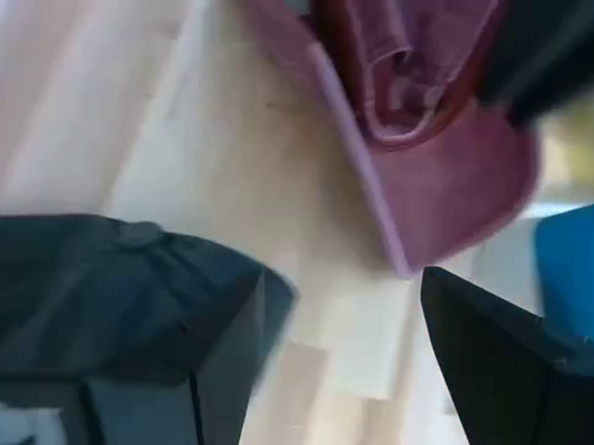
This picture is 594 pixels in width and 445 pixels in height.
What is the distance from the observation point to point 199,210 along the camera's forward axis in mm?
213

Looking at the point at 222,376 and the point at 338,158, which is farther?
the point at 338,158

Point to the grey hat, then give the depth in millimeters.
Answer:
[57,284], 151 millimeters

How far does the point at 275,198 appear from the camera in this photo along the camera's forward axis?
0.23 meters

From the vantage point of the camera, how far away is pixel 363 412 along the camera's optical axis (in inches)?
9.02

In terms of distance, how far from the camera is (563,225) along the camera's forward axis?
266 millimetres

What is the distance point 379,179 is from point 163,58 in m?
0.14

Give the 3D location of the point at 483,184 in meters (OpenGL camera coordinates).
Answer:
(0.115, 0.023, -0.242)

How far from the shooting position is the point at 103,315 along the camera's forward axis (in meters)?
0.14

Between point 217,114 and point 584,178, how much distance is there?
11.32 inches

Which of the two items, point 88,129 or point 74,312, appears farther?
point 88,129

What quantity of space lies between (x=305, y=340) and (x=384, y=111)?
135mm

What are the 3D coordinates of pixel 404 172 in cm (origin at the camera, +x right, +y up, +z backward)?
(6.6, 3.1, -24.7)

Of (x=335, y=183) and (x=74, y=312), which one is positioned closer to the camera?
(x=74, y=312)

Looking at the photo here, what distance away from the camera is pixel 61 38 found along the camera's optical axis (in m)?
0.20

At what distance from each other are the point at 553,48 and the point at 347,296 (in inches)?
6.10

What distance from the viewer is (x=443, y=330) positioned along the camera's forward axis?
0.298ft

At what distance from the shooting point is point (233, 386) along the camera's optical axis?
0.253 feet
